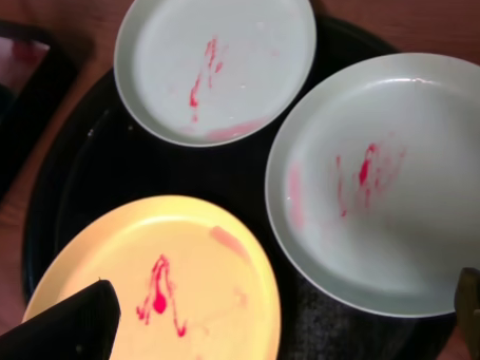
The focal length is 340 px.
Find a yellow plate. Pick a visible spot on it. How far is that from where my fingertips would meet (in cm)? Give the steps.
Where the fingertips would meet: at (275, 302), depth: about 9.5 cm
Yellow plate: at (175, 251), depth: about 26.6 cm
Forward = object depth - fingertip depth = 26.6 - 9.5 = 17.1 cm
Right of the fingertips: about -7.8 cm
Down from the fingertips: about 2.3 cm
Total distance = sqrt(forward^2 + right^2 + down^2) = sqrt(17.1^2 + (-7.8)^2 + 2.3^2) = 18.9 cm
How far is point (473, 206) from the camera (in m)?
0.227
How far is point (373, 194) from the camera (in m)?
0.249
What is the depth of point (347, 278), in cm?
23.4
